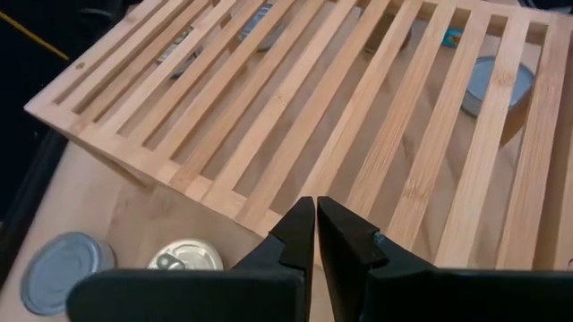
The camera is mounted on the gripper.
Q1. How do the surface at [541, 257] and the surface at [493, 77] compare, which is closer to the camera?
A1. The surface at [541, 257]

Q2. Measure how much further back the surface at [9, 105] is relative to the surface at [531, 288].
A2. 115.0 cm

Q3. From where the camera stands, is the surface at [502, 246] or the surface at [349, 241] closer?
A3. The surface at [349, 241]

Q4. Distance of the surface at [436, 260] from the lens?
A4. 15.2 cm

